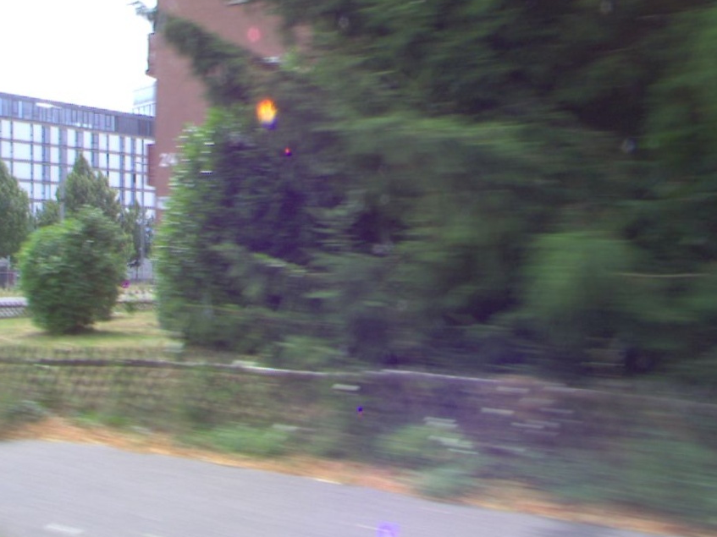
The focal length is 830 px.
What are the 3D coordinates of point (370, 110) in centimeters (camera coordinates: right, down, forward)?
(11, -144, 790)

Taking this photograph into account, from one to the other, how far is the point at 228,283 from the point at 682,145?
7.25 metres

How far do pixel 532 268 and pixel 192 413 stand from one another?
2950 mm

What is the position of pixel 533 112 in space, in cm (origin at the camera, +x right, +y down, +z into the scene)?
(169, -146, 817)

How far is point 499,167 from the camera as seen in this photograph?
234 inches

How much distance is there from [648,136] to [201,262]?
6950 millimetres

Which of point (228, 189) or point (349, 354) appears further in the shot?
point (228, 189)

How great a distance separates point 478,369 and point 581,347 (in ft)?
3.20

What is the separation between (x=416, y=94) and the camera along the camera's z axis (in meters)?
7.38

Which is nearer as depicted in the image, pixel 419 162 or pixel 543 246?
pixel 419 162

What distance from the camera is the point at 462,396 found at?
18.9ft

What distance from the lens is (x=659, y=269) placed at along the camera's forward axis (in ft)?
24.0

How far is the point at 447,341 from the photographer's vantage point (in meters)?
7.92

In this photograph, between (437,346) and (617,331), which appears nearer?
(617,331)

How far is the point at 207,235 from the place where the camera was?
12787 millimetres

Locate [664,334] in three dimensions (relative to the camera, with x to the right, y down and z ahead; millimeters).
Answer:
(2404, 498, 6679)

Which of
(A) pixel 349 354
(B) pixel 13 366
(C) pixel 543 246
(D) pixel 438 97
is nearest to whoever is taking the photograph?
(C) pixel 543 246

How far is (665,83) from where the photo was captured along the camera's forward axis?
8.36m

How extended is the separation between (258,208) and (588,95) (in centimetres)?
580

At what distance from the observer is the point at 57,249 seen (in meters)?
16.7

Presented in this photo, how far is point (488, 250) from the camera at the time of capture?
21.2 ft

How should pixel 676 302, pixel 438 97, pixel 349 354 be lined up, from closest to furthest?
pixel 676 302, pixel 349 354, pixel 438 97

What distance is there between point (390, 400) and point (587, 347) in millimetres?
1985
